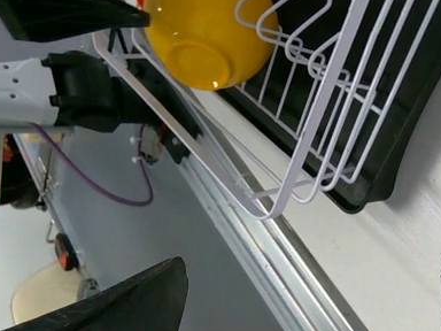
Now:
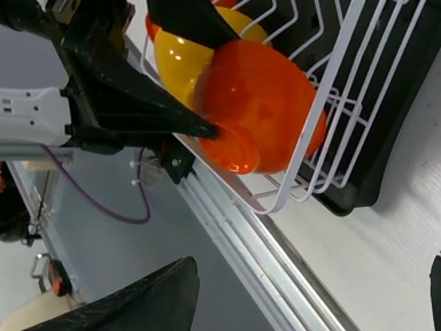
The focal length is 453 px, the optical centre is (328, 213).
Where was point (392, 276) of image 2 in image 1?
[406, 278]
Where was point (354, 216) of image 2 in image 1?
[366, 213]
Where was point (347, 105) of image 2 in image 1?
[359, 90]
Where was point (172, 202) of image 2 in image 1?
[174, 182]
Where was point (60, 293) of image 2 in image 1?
[67, 268]
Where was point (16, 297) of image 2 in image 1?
[33, 261]
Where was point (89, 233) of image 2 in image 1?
[93, 209]
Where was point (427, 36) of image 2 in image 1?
out of view
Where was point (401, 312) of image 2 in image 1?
[415, 317]
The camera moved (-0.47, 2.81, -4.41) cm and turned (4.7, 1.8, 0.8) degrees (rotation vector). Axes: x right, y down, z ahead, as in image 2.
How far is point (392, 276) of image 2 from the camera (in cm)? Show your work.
Match in image 1: (406, 278)
Lens distortion: small
With the camera's turn undone = (406, 278) rotated by (-4.7, -1.8, -0.8) degrees = (394, 315)
Shift in y = 315 − 276 = 39 px
Pixels from centre = 315 − 213 = 102 px
Depth = (focal length × move down − pixels from centre × move ahead) / shift = (453 × 2.81 − 102 × (-4.41)) / 39 = (1272.93 − (-449.82)) / 39 = 1722.75 / 39 = 44.2 cm
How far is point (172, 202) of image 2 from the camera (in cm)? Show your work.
Match in image 1: (174, 182)
Lens distortion: small
With the camera's turn undone = (174, 182) rotated by (-4.7, -1.8, -0.8) degrees = (158, 221)
Shift in y = 221 − 202 = 19 px
Pixels from centre = 221 − 213 = 8 px
Depth = (focal length × move down − pixels from centre × move ahead) / shift = (453 × 2.81 − 8 × (-4.41)) / 19 = (1272.93 − (-35.28)) / 19 = 1308.21 / 19 = 68.9 cm
